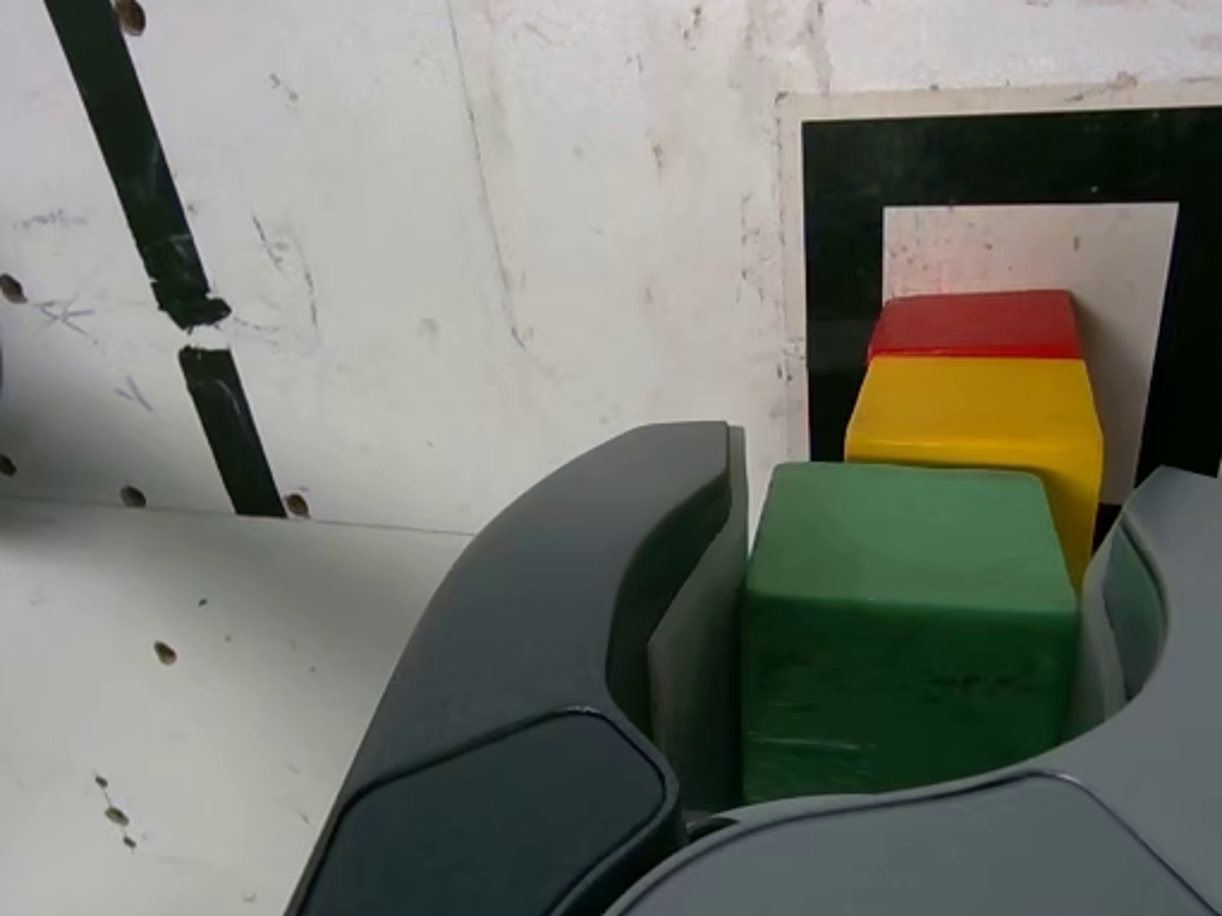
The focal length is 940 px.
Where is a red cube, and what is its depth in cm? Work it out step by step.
Position in the image: (974, 324)
Edges: (876, 326), (1076, 323)
Size in pixels = √((1076 − 876)² + (326 − 323)²) = 200 px
True size ≈ 4.0 cm
Depth = focal length × true size ÷ size in pixels = 940 × 4.0 ÷ 200 = 18.8 cm
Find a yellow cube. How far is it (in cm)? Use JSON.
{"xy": [974, 424], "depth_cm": 15.1}
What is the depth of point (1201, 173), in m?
0.187
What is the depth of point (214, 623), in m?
0.330
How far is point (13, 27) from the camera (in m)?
0.238
